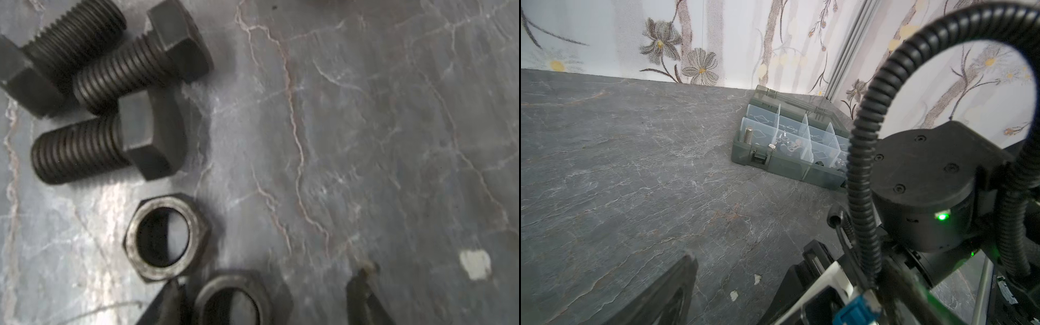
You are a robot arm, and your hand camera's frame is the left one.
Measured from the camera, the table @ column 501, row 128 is 0.114 metres away.
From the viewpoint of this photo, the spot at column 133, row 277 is 0.106 metres away.
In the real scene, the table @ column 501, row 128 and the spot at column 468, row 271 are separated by 0.045 metres, point to point.
